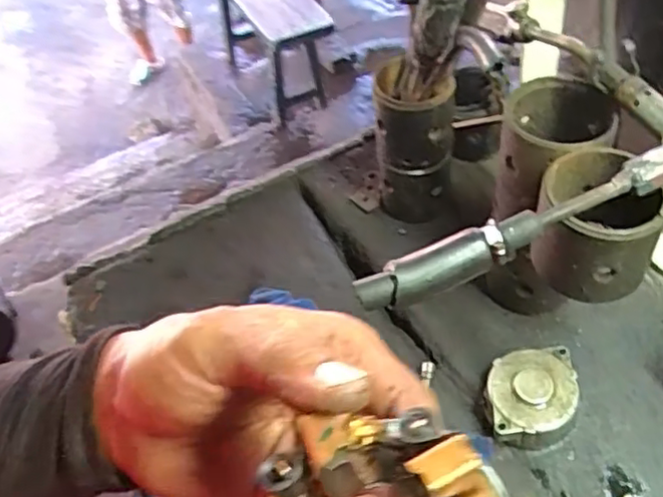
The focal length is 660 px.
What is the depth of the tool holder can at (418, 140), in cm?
70.6
